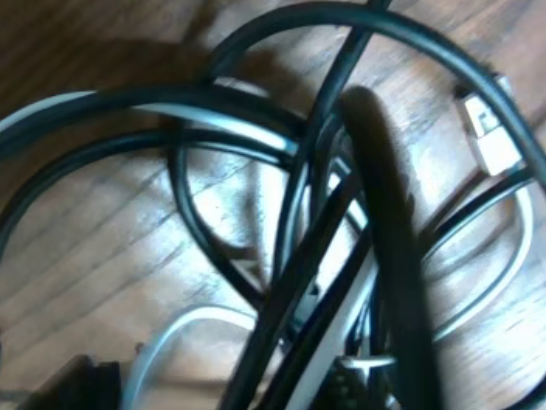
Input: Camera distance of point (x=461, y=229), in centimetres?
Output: Approx. 16.0 cm.
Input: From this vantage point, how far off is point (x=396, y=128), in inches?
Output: Approx. 5.4 in.
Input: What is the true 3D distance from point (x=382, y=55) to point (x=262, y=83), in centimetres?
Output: Approx. 3.1 cm.
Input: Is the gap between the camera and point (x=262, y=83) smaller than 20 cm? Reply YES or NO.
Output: YES.
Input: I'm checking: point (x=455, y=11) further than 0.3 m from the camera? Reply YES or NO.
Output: NO.
